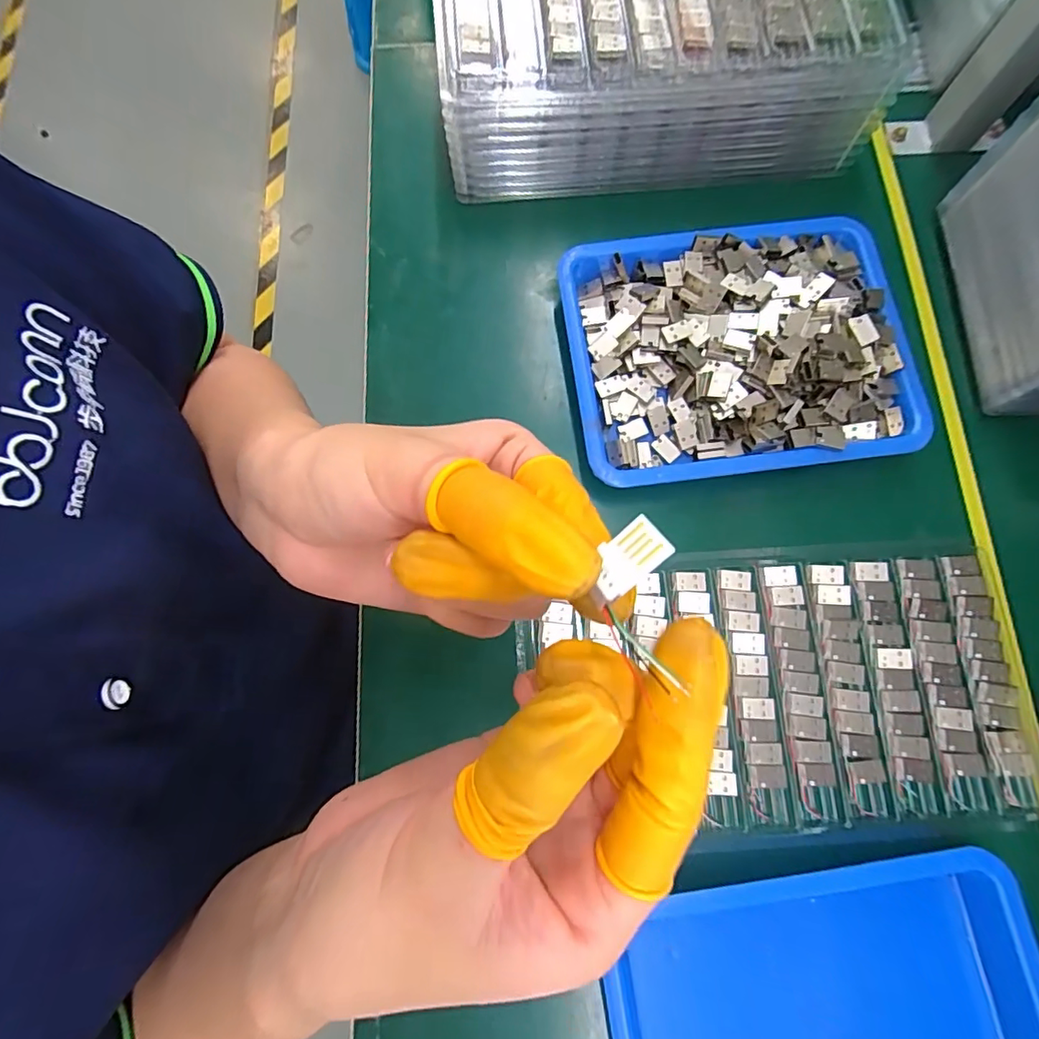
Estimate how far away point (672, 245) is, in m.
0.327
